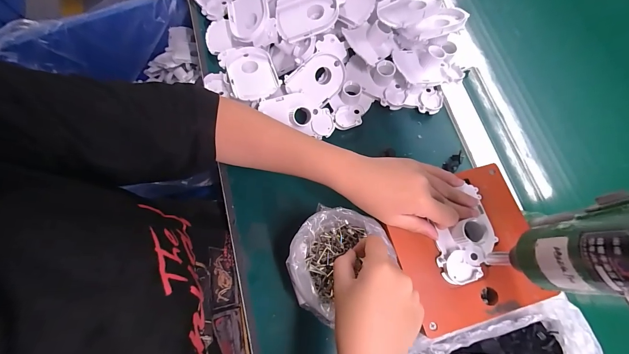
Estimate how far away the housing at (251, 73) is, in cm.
40.8
